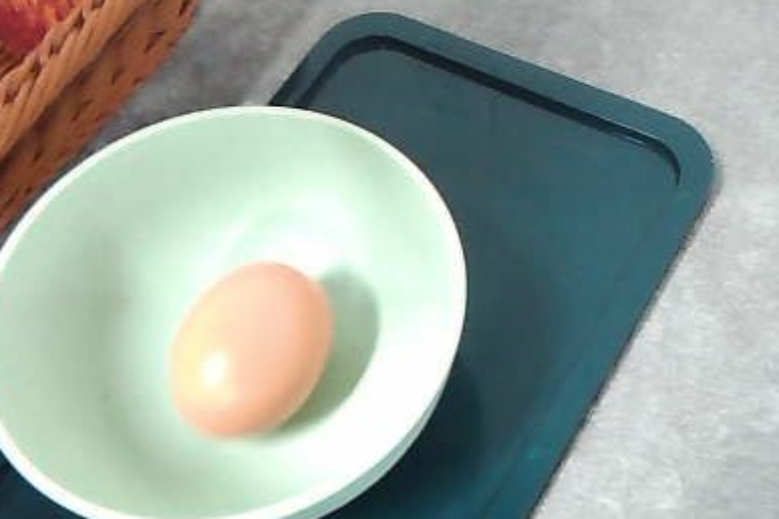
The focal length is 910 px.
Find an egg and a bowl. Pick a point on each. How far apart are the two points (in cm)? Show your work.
Egg: pixel (250, 347), depth ~ 25.9 cm
Bowl: pixel (57, 292), depth ~ 26.7 cm
Difference in the image plane ~ 6.0 cm
Depth difference = 26.7 - 25.9 = 0.8 cm
Straight-line distance = sqrt(difference in the image plane**2 + depth difference**2) = sqrt(6.0**2 + 0.8**2) = 6.1 cm
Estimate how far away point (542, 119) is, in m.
0.336
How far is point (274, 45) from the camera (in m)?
0.366
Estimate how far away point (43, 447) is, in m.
0.238
